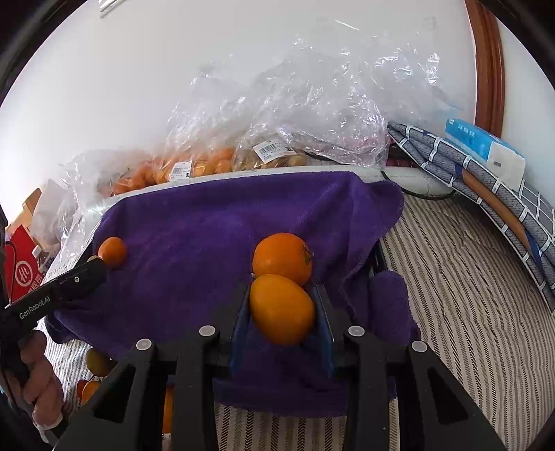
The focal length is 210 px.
From the viewpoint of this photo, the surface at <440, 272> is 0.149 m away.
Relative to the orange fruit seen at <282, 308>, the surface at <127, 253> is further back by 0.113 m.
The orange fruit seen at <282, 308> and the surface at <440, 272> sit about 0.148 m from each other.
Measured from the camera, the closer of the surface at <158, 153> and the surface at <301, 283> is the surface at <301, 283>.
The estimated distance from the surface at <349, 328> to the surface at <130, 149> is 0.537 m.
